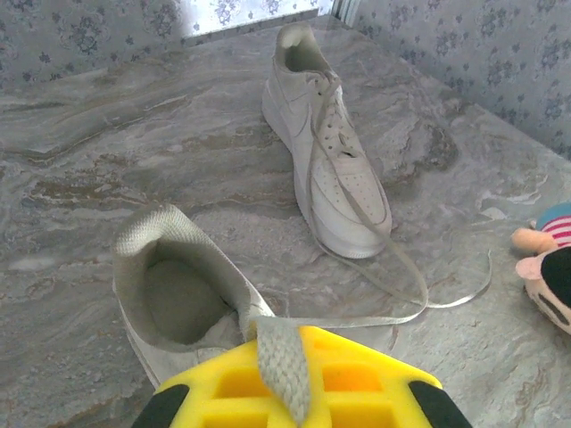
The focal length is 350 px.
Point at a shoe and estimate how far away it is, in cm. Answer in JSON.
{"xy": [340, 191], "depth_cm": 33.5}
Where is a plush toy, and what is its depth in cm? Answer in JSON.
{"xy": [546, 271], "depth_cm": 32.1}
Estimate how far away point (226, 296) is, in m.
0.231
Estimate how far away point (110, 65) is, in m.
0.494
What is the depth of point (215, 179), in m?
0.394
